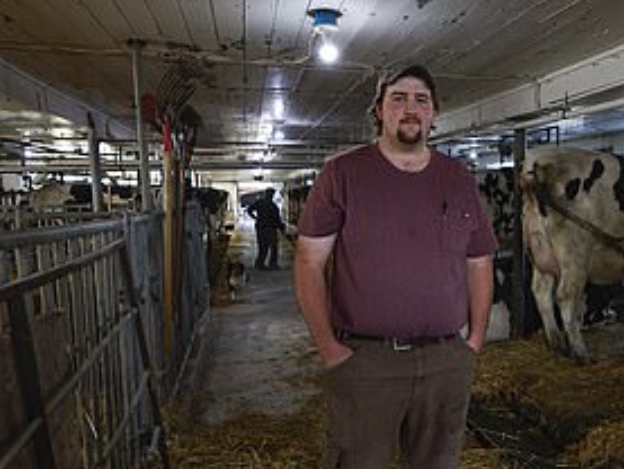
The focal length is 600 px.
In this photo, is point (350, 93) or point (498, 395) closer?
point (498, 395)

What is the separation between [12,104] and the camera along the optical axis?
7.15m

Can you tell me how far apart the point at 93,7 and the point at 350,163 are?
125 inches

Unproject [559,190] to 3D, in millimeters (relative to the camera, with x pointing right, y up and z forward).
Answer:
(2511, 448, 5745)

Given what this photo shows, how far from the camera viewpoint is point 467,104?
853 centimetres

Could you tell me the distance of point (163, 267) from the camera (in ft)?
17.9

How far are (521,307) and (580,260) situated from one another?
1087 millimetres

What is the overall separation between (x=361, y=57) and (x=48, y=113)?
4.03 meters

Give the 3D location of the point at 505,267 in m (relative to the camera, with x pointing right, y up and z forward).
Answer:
(2.39, -0.40, 7.02)

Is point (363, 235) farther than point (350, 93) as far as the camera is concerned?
No

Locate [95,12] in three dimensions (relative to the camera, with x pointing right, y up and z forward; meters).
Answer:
(-1.38, 1.48, 4.71)

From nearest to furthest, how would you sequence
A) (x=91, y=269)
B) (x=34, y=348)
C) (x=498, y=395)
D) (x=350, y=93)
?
(x=34, y=348) < (x=91, y=269) < (x=498, y=395) < (x=350, y=93)

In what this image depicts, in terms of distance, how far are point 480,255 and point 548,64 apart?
4.18 metres

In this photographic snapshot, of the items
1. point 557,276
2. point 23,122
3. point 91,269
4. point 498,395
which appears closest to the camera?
point 91,269

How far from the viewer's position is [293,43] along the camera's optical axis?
5362mm

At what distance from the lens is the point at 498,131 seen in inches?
322

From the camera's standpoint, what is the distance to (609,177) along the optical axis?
571cm

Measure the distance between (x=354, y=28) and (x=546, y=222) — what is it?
106 inches

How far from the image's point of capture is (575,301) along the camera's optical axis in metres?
5.53

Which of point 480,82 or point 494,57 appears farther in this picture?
point 480,82

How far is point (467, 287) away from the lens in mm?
2246

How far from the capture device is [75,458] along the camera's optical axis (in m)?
2.20

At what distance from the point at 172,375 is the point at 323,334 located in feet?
11.3
